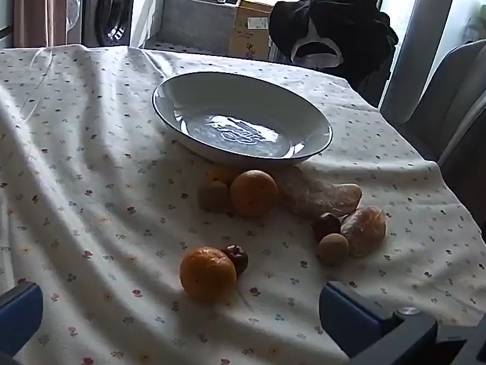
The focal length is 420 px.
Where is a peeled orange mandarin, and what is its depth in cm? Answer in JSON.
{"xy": [208, 276], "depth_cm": 27.9}
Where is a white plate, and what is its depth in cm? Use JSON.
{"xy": [245, 122], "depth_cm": 51.4}
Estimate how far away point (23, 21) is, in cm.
126.0
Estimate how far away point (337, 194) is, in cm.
38.8
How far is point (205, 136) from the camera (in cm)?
47.2
